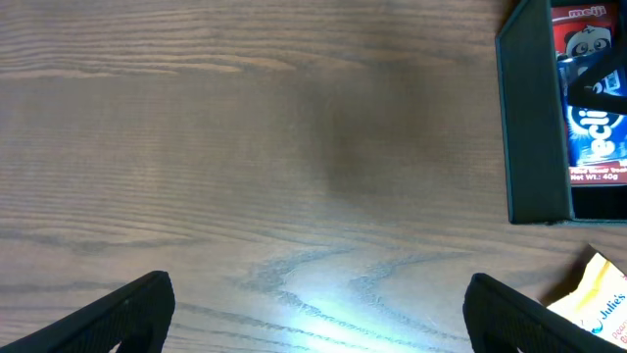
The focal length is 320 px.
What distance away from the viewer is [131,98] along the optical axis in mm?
356

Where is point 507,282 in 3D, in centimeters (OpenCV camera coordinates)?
(16.7, 9.2, 27.3)

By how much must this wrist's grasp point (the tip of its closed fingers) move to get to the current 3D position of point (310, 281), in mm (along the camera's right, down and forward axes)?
(-5, 64, 202)

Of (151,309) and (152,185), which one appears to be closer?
(151,309)

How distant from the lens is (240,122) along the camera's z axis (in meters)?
0.333

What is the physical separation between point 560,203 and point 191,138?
0.328 m

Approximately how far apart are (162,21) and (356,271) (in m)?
0.352

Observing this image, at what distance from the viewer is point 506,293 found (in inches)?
3.01

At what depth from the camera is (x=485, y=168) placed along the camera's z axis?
0.291 metres

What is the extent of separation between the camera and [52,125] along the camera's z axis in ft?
1.200

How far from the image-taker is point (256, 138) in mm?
327

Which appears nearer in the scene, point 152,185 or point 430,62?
point 430,62

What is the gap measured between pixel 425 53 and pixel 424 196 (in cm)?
14.3

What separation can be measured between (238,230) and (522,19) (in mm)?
313

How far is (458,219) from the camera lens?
0.288m

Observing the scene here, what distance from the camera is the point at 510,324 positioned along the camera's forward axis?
0.236 ft

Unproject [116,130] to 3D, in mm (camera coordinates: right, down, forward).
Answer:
(-223, -52, 353)

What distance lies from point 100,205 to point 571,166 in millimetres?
433

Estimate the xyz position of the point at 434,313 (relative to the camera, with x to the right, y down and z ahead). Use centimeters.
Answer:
(10.4, 11.9, 27.8)

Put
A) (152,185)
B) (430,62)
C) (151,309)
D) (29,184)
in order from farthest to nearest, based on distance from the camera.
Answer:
1. (29,184)
2. (152,185)
3. (430,62)
4. (151,309)

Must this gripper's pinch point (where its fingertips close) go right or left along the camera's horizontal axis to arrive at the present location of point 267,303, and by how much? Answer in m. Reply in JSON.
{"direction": "left", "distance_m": 0.044}

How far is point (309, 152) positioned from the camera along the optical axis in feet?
1.040

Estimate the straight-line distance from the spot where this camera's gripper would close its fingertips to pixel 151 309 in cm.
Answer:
4.5

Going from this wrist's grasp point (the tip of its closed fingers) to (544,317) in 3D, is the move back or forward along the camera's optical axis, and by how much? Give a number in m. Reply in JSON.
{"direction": "back", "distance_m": 0.030}

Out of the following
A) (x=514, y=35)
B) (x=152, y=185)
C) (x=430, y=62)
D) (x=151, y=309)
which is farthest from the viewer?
(x=152, y=185)

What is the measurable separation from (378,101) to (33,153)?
1.292ft

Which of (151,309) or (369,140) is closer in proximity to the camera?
(151,309)
